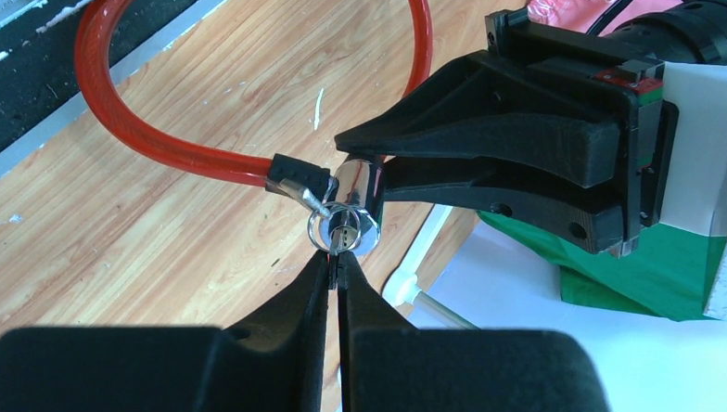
Of the two, the point at x=271, y=374 and the point at x=301, y=19, the one nearest the camera is the point at x=271, y=374.
The distance between the camera and the point at x=661, y=340 comes out to 0.69 metres.
The point at x=11, y=213 has a depth from the camera of 0.18 metres.
